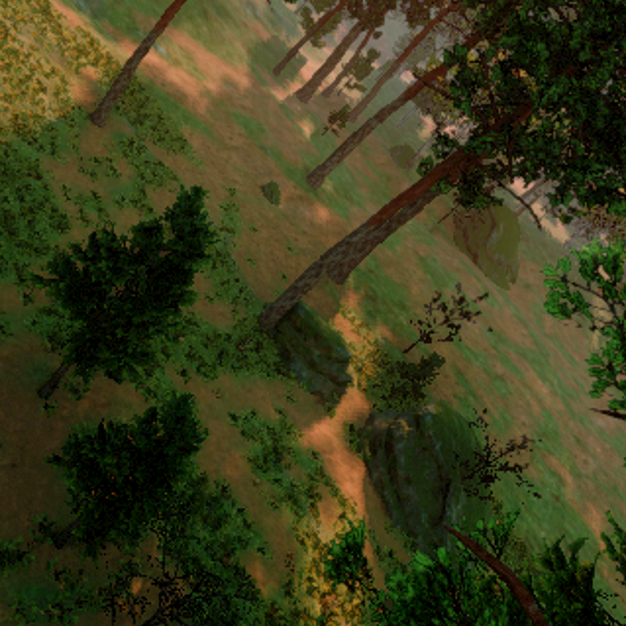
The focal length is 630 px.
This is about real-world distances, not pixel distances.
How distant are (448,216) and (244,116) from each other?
2785cm

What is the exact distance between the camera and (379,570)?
28644 mm

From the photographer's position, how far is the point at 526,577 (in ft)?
49.6

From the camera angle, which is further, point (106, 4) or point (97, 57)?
point (106, 4)

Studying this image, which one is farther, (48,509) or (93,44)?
(93,44)

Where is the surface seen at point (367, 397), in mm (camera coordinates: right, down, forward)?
(2523, 4067, 35436)

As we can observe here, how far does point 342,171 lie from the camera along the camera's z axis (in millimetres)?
55499

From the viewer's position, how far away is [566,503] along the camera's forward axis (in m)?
43.5

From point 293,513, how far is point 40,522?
10.8m

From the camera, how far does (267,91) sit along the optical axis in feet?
170

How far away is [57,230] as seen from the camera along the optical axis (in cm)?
2479

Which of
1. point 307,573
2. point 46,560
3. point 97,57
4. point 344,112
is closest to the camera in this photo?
point 46,560

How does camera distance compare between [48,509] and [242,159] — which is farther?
[242,159]

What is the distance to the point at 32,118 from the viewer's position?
87.5ft

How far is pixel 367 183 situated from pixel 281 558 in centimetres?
4156

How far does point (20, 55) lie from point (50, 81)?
6.68 feet

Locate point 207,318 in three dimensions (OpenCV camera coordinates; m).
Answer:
(-5.09, 0.16, 29.62)

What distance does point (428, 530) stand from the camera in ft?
103

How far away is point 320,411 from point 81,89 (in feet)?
68.1

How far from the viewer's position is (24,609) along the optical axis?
15.5m

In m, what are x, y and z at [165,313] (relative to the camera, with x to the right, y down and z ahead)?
(-3.97, -0.04, 16.62)

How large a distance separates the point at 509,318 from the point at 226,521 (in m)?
40.9

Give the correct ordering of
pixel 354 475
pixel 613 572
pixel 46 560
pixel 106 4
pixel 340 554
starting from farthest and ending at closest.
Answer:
pixel 613 572, pixel 106 4, pixel 354 475, pixel 46 560, pixel 340 554
